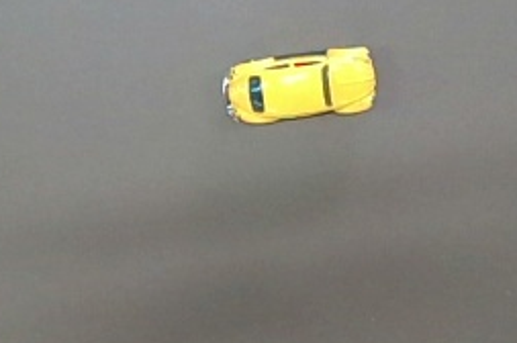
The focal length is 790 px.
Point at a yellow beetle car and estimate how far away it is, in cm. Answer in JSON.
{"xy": [323, 82], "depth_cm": 55.9}
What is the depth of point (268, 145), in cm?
59.4
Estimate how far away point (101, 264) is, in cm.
60.8
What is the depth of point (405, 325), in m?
0.617
